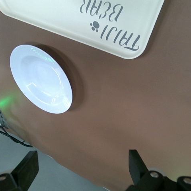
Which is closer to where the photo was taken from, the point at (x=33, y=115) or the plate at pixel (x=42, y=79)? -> plate at pixel (x=42, y=79)
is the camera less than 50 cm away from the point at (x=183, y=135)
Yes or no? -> Yes
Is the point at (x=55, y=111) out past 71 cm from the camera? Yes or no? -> No
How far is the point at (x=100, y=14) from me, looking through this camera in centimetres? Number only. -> 28.8
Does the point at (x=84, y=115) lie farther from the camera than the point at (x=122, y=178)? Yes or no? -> No
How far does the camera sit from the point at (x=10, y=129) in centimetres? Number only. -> 87.7
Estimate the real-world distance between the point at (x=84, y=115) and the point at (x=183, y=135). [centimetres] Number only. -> 27.2
